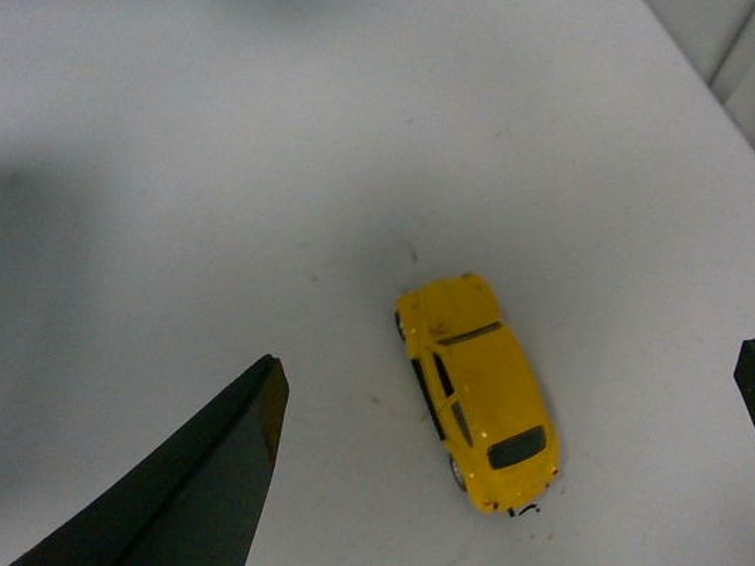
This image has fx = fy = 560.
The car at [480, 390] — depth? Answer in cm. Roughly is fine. Roughly 22 cm from the viewpoint.
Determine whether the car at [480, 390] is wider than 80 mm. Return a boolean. False
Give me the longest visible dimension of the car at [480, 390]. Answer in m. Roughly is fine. I'd put the car at [480, 390] at 0.10 m.
